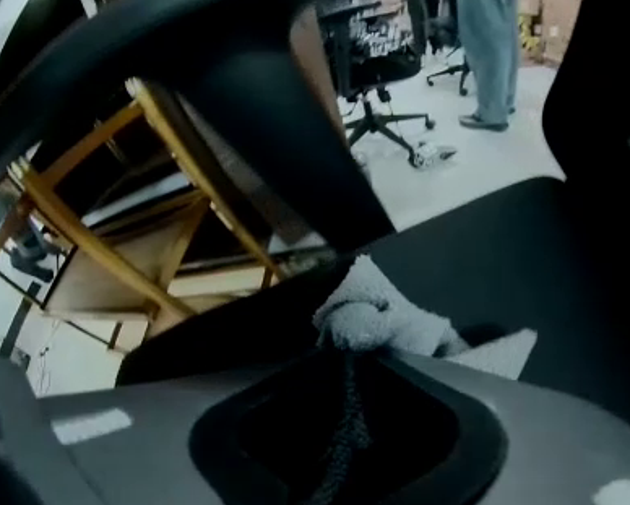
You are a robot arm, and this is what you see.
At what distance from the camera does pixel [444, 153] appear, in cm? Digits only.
102.1
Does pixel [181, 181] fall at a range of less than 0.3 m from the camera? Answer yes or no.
No.
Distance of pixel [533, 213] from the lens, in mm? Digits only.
148
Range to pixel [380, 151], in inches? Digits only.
48.5
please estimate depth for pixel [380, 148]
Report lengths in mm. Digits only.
1248
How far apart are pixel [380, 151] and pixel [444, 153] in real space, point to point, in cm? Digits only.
34.8
